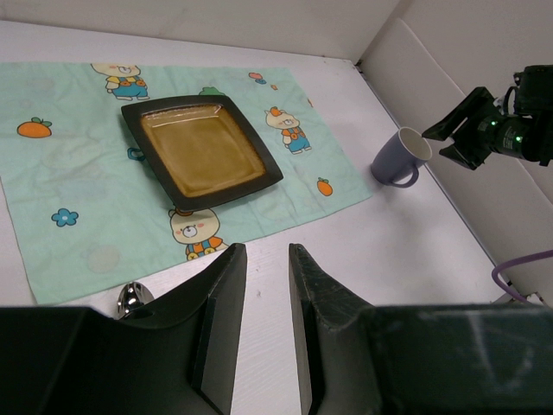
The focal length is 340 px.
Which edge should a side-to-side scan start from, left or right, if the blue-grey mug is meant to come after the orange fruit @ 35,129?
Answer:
Left
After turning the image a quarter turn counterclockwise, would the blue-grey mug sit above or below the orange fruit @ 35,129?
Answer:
Above
